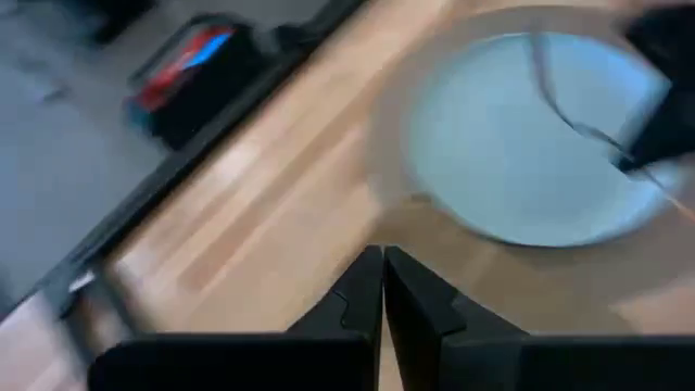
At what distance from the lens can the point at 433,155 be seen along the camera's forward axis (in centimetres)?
39.4

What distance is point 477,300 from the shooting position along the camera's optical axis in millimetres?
331

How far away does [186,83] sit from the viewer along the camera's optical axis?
1151 millimetres

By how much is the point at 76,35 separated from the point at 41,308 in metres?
2.47

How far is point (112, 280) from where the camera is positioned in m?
0.42

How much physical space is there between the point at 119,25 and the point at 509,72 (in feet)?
7.90

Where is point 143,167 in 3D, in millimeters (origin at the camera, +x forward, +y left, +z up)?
(1594, 944, 141)

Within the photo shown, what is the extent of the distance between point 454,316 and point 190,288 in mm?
406

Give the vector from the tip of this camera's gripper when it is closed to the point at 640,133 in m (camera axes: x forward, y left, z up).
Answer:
(0.094, -0.160, 0.058)

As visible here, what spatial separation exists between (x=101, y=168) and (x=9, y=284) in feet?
2.00

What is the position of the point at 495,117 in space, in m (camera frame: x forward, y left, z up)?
(0.396, -0.164, 0.092)

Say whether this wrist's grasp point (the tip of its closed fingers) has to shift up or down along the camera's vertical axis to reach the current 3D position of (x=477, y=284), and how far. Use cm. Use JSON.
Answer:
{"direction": "down", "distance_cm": 6.3}

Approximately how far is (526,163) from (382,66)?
0.735 feet

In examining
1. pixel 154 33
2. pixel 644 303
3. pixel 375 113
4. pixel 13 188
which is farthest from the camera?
pixel 154 33

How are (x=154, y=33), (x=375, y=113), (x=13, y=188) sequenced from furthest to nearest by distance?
(x=154, y=33), (x=13, y=188), (x=375, y=113)

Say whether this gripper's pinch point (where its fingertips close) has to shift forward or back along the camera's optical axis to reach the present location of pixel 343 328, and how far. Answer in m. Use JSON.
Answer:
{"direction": "back", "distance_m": 0.051}

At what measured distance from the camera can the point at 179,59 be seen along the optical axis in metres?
1.20

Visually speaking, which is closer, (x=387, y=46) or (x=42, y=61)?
(x=387, y=46)

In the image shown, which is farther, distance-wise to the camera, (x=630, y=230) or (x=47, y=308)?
(x=47, y=308)

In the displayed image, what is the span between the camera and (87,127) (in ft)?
5.89

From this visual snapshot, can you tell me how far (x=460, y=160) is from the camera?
1.263ft

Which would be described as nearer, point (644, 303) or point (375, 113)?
point (644, 303)

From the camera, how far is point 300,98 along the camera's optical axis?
18.96 inches

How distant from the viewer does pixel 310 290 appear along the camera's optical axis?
0.37 metres

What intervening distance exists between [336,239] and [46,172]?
2.03 m

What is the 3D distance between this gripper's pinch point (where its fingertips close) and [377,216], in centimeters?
27.8

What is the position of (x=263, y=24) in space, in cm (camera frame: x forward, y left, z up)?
(180.8, 45.2, 90.2)
